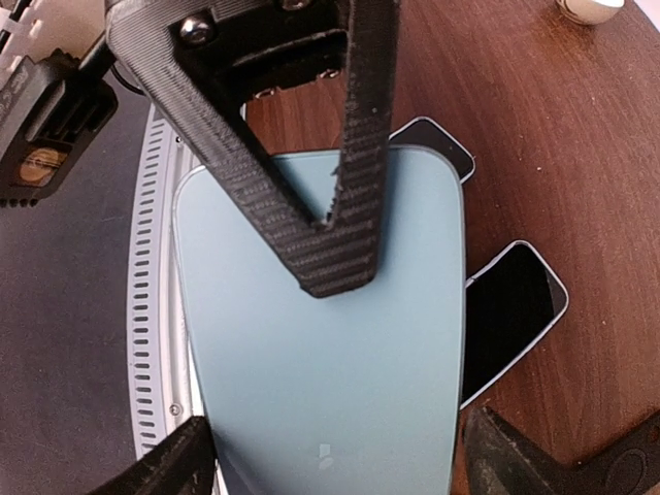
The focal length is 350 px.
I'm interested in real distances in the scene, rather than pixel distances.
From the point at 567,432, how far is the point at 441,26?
464mm

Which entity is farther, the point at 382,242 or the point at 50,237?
the point at 50,237

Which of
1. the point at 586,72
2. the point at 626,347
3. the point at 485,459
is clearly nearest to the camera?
the point at 485,459

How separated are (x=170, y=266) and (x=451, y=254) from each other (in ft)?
0.96

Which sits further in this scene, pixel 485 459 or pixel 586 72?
pixel 586 72

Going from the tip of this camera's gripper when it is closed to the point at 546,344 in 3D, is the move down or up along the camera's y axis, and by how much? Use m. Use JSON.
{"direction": "down", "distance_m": 0.030}

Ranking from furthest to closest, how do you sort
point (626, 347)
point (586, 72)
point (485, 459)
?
point (586, 72), point (626, 347), point (485, 459)

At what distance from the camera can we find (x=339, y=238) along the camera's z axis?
7.2cm

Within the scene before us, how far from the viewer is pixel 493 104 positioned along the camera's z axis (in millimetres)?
325

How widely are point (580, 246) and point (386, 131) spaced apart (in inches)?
11.86

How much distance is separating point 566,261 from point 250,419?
0.989 ft

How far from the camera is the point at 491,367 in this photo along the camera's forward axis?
24.2cm

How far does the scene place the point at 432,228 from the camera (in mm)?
77

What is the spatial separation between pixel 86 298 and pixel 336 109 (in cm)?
33.2

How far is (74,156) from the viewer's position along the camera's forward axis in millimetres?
98

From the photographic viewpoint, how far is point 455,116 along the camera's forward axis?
0.32 m

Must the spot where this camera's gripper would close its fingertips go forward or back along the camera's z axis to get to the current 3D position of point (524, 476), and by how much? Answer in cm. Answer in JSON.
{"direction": "back", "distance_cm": 3.7}

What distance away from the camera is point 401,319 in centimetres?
7.9

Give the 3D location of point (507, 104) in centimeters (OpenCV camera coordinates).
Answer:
(18.6, -15.0, 32.4)

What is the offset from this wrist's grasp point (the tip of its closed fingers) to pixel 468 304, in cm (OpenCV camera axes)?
(10.4, -0.8, 16.7)

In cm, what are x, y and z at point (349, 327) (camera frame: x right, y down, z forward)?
(0.3, 1.9, 7.9)

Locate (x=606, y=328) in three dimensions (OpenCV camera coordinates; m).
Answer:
(0.249, 0.076, 0.247)

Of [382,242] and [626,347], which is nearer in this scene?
[382,242]

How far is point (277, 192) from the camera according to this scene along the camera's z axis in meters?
0.07

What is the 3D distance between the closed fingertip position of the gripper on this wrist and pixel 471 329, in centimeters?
19.3

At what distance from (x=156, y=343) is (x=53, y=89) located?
27.0cm

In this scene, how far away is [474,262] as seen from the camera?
0.918 feet
